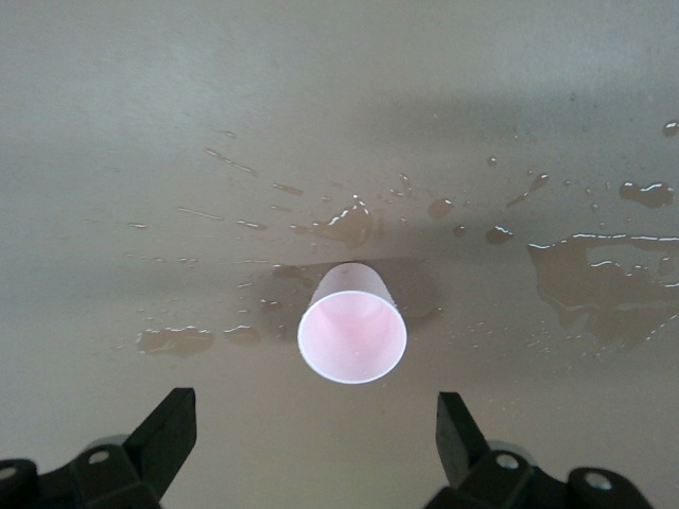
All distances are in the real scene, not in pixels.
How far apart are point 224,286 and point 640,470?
49.3cm

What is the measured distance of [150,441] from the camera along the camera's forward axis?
0.384 feet

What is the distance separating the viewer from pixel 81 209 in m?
0.34

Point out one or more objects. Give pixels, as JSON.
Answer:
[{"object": "cup", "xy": [352, 337]}]

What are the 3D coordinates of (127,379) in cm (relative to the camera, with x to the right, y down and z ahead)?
(-21.4, 12.0, 40.7)

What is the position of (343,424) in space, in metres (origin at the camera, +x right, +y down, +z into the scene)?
(0.000, 0.173, 0.429)

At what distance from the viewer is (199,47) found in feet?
0.99

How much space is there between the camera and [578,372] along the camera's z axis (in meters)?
0.41

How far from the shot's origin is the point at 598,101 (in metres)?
0.32

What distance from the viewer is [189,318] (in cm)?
38.3

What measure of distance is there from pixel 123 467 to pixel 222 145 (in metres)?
0.27

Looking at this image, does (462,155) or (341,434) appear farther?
(341,434)

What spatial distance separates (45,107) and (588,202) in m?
0.44

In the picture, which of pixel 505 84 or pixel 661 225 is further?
pixel 661 225

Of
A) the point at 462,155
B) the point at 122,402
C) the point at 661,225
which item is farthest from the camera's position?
the point at 122,402

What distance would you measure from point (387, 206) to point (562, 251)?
6.39 inches

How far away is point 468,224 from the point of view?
35.2cm

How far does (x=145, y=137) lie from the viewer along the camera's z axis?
0.32 m
